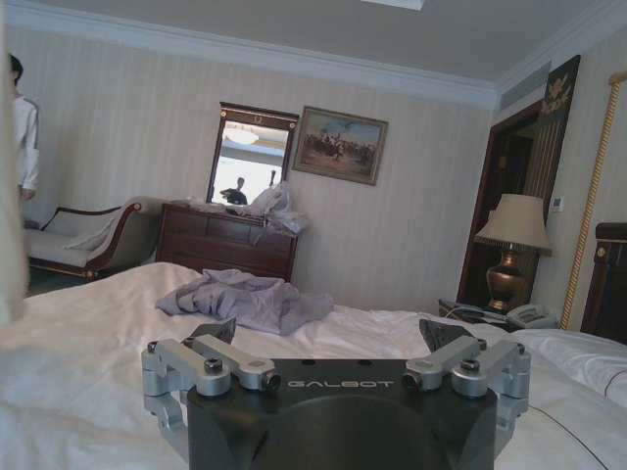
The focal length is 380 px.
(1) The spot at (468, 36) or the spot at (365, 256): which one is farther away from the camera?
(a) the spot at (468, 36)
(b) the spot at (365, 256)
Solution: b
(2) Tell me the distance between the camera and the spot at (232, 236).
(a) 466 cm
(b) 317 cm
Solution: b
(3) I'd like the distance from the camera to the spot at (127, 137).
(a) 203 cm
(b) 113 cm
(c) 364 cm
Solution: c
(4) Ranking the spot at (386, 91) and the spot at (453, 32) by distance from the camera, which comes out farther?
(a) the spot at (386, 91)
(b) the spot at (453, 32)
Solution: a
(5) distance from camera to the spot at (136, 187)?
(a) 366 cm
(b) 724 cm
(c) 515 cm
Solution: a
